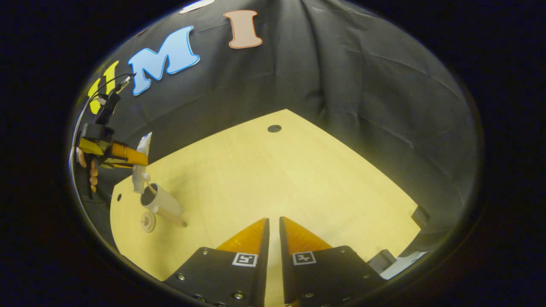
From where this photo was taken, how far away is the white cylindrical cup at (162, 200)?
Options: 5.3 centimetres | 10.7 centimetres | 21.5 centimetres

21.5 centimetres

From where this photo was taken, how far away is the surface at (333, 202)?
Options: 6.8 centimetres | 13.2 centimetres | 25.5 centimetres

25.5 centimetres

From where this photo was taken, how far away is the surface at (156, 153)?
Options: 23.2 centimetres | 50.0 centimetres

50.0 centimetres

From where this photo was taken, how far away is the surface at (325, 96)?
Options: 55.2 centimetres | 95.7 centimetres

55.2 centimetres

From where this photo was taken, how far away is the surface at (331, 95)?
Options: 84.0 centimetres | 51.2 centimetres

51.2 centimetres

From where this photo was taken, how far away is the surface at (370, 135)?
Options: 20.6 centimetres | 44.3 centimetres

44.3 centimetres

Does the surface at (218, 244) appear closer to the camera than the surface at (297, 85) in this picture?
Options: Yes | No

Yes

